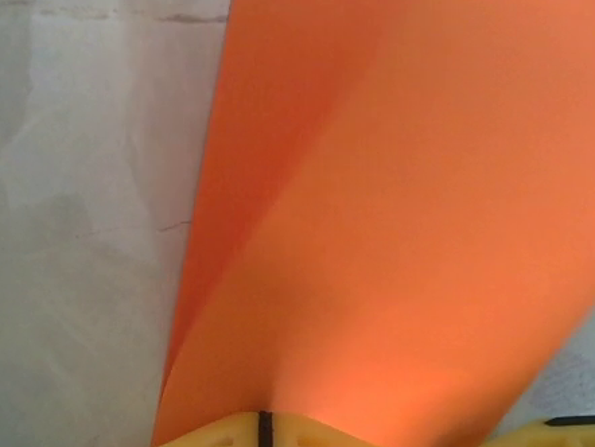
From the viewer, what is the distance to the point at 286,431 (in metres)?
0.079

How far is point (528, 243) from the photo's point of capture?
126 millimetres

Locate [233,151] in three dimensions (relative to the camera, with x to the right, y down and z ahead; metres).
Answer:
(-0.009, -0.010, 0.076)

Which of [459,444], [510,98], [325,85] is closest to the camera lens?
[325,85]

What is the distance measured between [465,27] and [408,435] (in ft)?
0.283

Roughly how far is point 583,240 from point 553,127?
44 millimetres

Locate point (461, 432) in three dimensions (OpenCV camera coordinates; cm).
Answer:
(4.1, 5.3, 13.4)

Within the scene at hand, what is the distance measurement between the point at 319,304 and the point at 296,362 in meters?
0.011

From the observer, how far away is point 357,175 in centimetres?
8.8

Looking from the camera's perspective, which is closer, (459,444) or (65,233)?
(65,233)

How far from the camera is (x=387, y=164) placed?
0.299 feet

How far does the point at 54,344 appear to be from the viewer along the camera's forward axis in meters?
0.067

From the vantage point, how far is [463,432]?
0.135 m

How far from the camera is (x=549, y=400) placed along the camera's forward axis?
16.3 centimetres

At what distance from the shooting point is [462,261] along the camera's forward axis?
0.112 metres

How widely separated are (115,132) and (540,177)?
94 millimetres

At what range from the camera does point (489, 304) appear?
4.88 inches

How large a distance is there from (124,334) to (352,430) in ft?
0.185

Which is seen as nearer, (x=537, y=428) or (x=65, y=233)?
(x=65, y=233)

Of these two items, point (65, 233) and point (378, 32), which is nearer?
point (65, 233)

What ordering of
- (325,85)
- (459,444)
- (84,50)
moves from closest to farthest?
(84,50) < (325,85) < (459,444)

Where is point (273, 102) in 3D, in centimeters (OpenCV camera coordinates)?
(-0.4, -1.7, 7.7)

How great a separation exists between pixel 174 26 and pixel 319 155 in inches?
1.14
